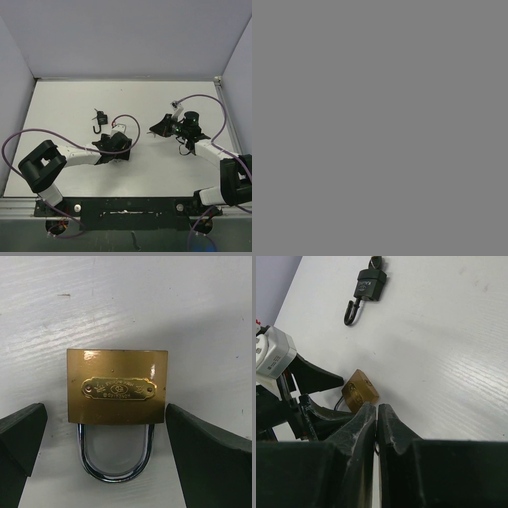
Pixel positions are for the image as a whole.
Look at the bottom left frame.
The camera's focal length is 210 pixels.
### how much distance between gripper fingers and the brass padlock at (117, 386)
It's 0.022 meters.

